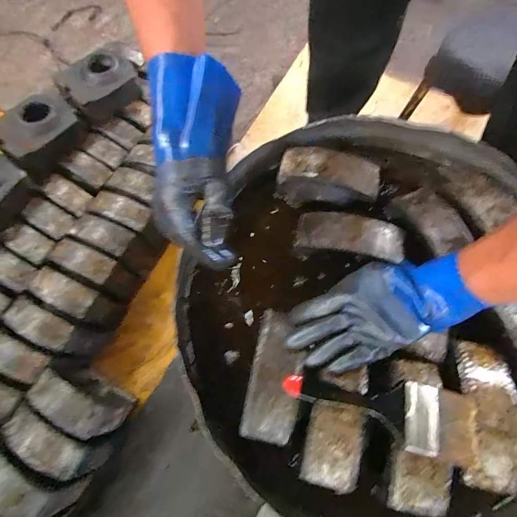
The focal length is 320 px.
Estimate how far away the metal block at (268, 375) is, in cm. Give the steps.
Edges: (285, 315), (259, 441)
True span ≈ 15.7 cm
Apparent span = √((285 - 259)² + (441 - 315)²) = 129 px
Distance from the camera = focal length × true span / apparent span = 320 × 15.7 / 129 = 38.9 cm
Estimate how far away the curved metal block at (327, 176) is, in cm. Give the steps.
Edges: (276, 176), (380, 176)
True span ≈ 16.8 cm
Apparent span = 380 - 276 = 104 px
Distance from the camera = focal length × true span / apparent span = 320 × 16.8 / 104 = 51.7 cm
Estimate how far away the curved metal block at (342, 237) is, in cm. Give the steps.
Edges: (296, 229), (404, 241)
True span ≈ 15.9 cm
Apparent span = √((404 - 296)² + (241 - 229)²) = 109 px
Distance from the camera = focal length × true span / apparent span = 320 × 15.9 / 109 = 46.7 cm
